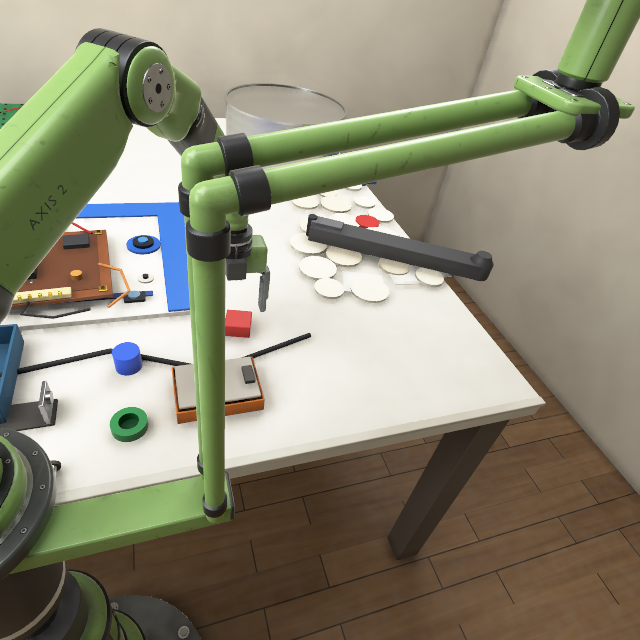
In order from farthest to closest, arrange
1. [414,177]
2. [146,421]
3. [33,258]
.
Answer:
[414,177]
[146,421]
[33,258]

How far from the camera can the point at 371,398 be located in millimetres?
816

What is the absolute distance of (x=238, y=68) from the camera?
183.4 cm

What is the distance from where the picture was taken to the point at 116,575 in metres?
1.202

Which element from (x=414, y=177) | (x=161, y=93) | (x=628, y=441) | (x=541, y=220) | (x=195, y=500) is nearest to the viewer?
(x=161, y=93)

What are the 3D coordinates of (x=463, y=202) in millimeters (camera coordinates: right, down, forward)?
(753, -616, 2375)

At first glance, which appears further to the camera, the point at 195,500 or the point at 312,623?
the point at 312,623

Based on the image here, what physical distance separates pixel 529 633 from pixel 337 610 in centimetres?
53.2

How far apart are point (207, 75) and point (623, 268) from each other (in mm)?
1731

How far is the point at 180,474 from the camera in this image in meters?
0.656

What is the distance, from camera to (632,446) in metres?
1.625

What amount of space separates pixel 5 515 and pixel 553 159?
6.697 feet

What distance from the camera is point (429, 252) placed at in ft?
3.710

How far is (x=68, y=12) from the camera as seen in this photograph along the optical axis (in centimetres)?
155.9

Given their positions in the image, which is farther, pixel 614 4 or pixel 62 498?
pixel 62 498

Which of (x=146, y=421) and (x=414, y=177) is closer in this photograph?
(x=146, y=421)

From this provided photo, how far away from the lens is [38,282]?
2.830 ft

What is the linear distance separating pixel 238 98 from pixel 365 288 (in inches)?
31.54

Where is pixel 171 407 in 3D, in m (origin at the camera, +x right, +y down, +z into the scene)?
(-0.244, 0.143, 0.742)

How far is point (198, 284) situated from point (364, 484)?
4.556ft

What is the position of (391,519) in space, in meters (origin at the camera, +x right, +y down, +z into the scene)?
(0.225, 0.628, 1.424)

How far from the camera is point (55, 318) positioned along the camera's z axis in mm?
838

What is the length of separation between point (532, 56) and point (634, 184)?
73.8cm
